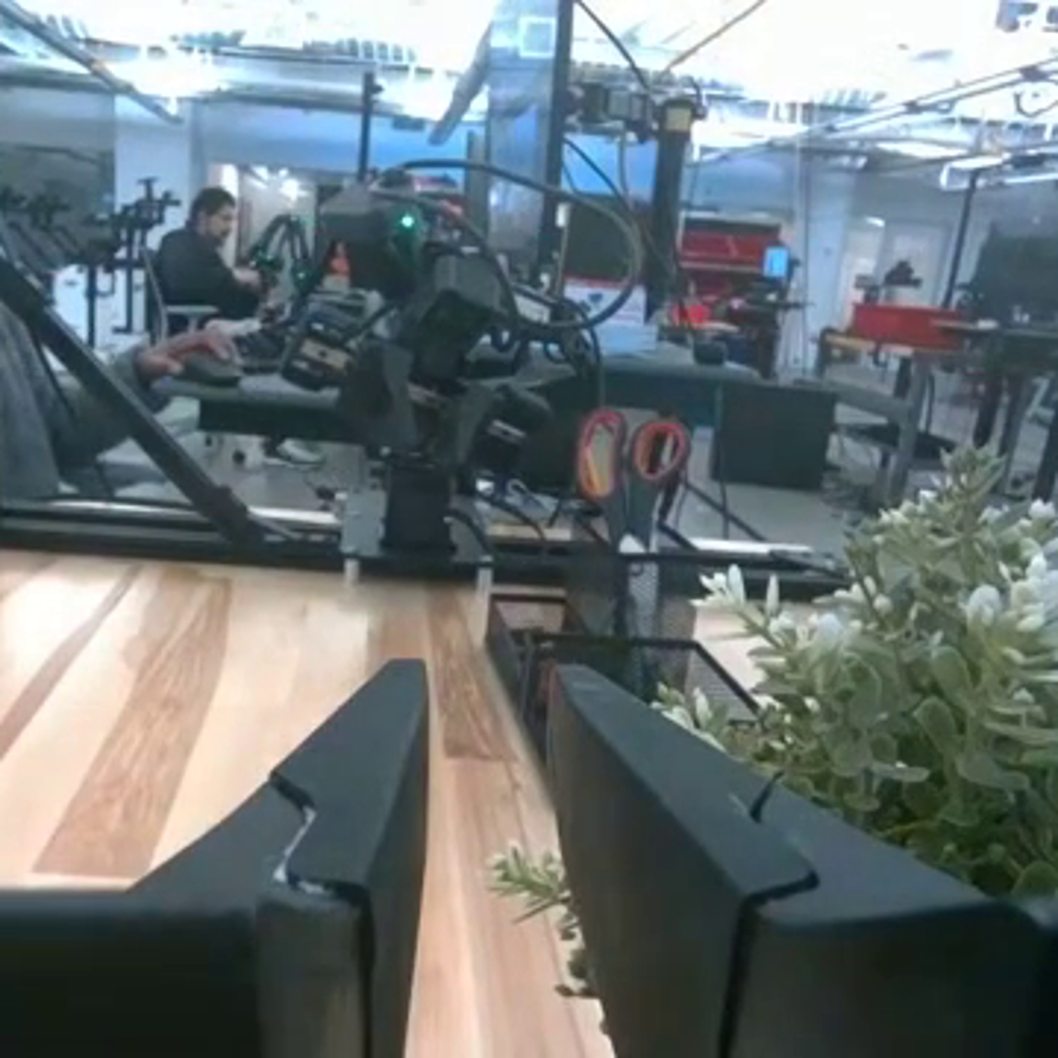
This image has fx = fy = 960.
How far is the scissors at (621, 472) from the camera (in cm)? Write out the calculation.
True size ≈ 6.5 cm
Opposite edges: (578, 462), (675, 486)
Size in pixels = sqrt((675 - 578)^2 + (486 - 462)^2) = 100 px
Distance from the camera = focal length * true size / size in pixels = 960 * 6.5 / 100 = 62.4 cm
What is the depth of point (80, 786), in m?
0.449
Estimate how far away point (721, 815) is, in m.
0.069
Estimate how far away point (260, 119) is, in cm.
412.2
